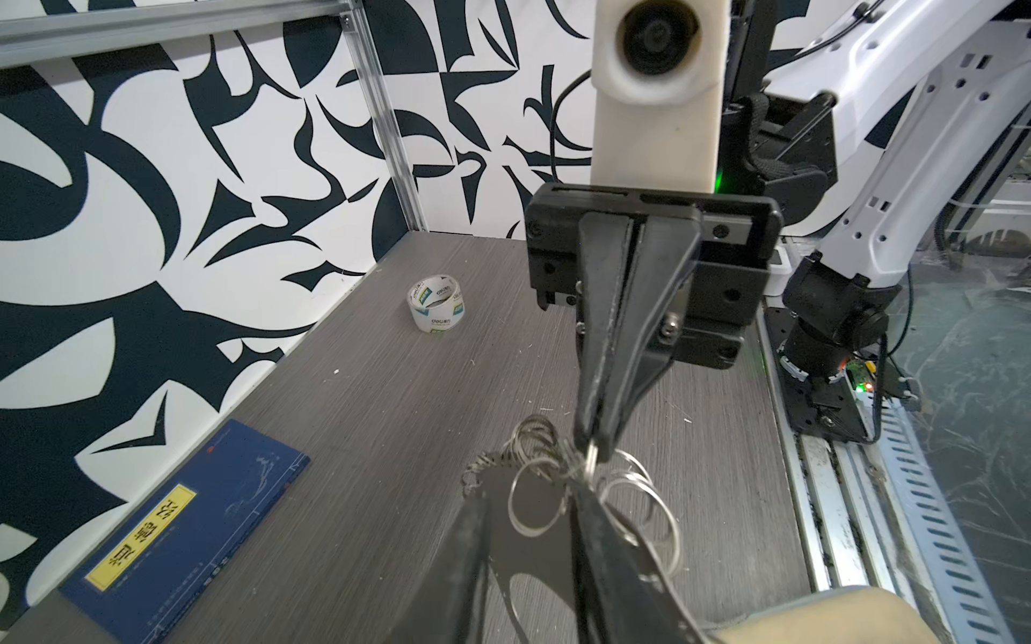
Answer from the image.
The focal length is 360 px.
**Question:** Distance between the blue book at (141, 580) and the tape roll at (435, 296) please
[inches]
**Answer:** 17.3 inches

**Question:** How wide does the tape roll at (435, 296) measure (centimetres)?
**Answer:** 8.3 centimetres

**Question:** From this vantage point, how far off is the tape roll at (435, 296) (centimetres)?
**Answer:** 62.7 centimetres

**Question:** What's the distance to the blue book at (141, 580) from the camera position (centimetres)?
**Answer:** 35.4 centimetres

